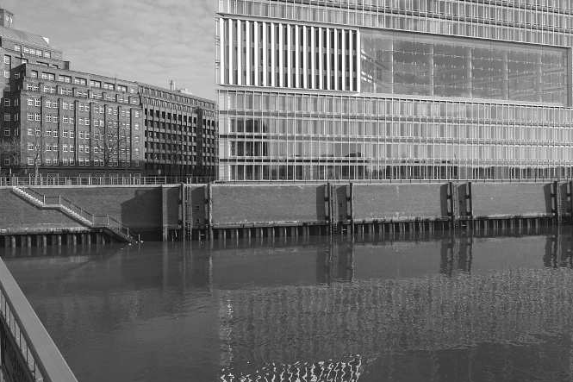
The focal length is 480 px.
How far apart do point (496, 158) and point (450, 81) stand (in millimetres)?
13414

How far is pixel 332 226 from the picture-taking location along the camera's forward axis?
173ft

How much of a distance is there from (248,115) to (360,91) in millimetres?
16707

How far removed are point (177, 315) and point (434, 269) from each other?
19.7m

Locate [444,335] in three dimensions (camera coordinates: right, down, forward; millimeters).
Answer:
(6041, 5566, 19743)

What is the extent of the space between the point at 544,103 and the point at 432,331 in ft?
235

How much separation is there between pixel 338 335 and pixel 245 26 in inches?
2036

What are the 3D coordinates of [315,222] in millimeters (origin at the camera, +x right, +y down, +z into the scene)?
(2979, 3343, 52084)

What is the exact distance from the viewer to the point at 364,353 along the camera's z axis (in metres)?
17.4

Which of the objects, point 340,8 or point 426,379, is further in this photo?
point 340,8

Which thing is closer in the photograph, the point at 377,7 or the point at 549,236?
the point at 549,236

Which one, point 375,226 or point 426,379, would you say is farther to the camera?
point 375,226

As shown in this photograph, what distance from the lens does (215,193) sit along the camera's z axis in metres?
48.5

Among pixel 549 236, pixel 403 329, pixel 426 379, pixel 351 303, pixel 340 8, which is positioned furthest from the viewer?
pixel 340 8

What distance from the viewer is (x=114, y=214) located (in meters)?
44.3

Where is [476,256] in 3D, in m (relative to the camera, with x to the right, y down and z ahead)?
(15.03, 5.18, 40.71)

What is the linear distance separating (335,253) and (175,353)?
24887 mm

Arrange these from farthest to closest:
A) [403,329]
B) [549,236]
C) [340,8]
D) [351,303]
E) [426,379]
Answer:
1. [340,8]
2. [549,236]
3. [351,303]
4. [403,329]
5. [426,379]

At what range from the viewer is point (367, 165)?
68570mm

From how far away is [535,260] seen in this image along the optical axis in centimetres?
3897

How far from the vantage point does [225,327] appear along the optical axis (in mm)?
19823

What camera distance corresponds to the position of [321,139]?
66563 mm

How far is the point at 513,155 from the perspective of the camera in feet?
252
